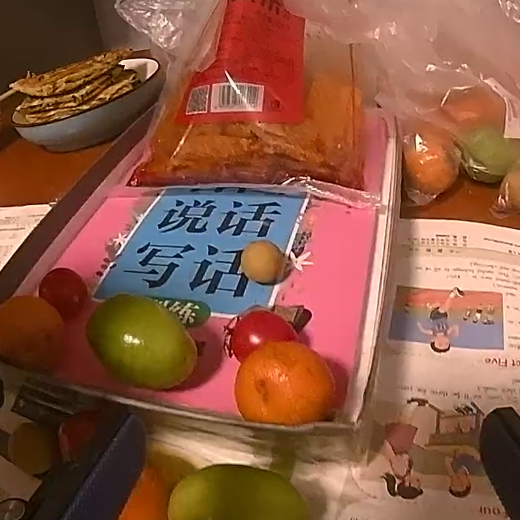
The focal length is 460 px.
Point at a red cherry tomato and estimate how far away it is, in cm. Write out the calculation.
Position in the image: (256, 328)
Edges: (224, 343), (285, 320)
Size in the image = √((285 - 224)² + (343 - 320)²) = 65 px
Real size ≈ 3.0 cm
Distance = focal length · real size / size in the image = 460 · 3.0 / 65 = 21.2 cm
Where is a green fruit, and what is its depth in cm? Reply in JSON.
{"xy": [135, 338], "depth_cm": 18.3}
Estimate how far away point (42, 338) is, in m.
0.199
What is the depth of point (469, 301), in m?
0.246
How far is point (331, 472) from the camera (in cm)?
18.4
